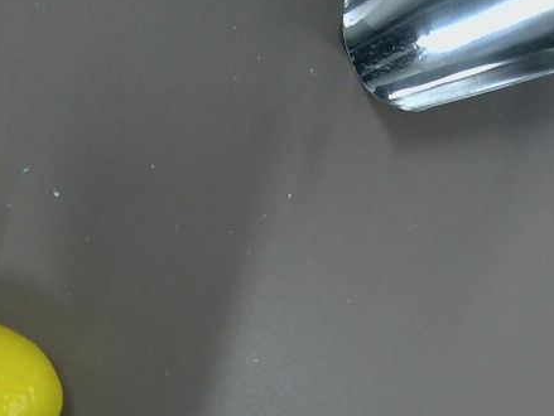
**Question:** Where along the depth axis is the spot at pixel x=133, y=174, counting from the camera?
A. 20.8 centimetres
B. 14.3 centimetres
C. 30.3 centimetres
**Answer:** C.

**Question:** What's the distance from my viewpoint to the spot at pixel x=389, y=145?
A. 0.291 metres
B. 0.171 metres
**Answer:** A.

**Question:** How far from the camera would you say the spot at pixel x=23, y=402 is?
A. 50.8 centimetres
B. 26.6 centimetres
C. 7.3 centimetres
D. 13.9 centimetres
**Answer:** B.

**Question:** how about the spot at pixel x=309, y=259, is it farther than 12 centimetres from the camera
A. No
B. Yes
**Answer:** B.

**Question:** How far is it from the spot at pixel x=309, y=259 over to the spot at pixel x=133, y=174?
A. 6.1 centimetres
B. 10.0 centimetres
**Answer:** B.

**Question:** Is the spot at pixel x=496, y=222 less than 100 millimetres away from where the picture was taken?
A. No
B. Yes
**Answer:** A.

